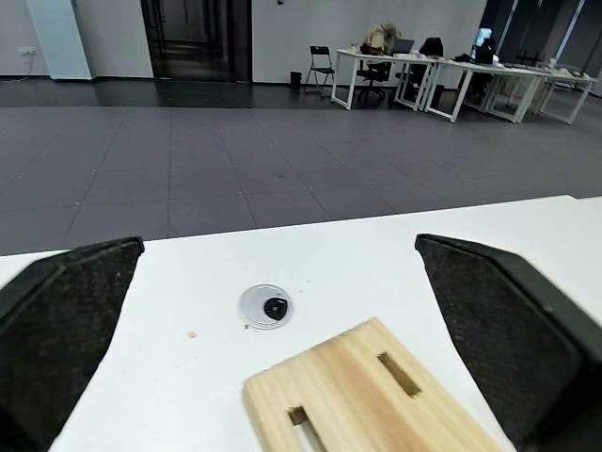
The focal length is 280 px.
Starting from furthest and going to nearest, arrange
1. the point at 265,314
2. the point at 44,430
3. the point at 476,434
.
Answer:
the point at 265,314
the point at 476,434
the point at 44,430

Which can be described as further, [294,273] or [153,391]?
[294,273]

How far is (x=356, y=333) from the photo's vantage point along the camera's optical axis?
265mm

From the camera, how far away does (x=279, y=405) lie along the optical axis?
0.216 meters

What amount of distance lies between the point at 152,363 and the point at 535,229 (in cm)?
67.4

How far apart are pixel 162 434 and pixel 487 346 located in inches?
10.06

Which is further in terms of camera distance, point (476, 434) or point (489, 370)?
point (476, 434)

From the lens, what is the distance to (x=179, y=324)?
1.000 feet

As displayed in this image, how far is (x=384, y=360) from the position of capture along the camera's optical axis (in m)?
0.253

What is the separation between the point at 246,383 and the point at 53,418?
7.34 inches

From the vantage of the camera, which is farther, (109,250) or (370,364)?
(370,364)

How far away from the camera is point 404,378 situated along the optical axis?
0.781 feet

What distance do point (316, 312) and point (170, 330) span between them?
159mm

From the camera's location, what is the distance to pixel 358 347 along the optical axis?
0.254 metres

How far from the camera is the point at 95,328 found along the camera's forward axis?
0.075 m

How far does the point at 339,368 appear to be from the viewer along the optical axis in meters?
0.238

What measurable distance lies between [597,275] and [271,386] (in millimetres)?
546

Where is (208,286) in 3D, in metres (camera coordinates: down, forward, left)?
(0.065, 0.349, 0.105)

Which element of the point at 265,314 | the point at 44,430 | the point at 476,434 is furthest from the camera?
the point at 265,314

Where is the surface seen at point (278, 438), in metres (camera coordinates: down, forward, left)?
(0.143, 0.199, 0.010)

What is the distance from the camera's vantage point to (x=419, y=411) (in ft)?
0.711

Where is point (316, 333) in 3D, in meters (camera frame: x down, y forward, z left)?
(0.108, 0.308, -0.025)

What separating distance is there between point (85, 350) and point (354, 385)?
20.6cm
